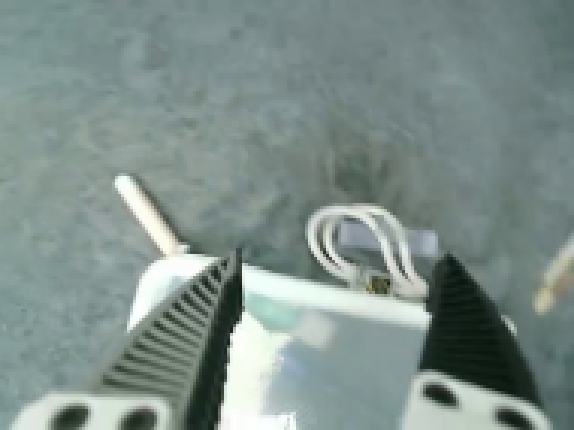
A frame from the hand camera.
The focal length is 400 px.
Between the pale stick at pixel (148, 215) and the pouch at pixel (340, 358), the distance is 0.15m.
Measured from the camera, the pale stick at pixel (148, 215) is 0.26m away.
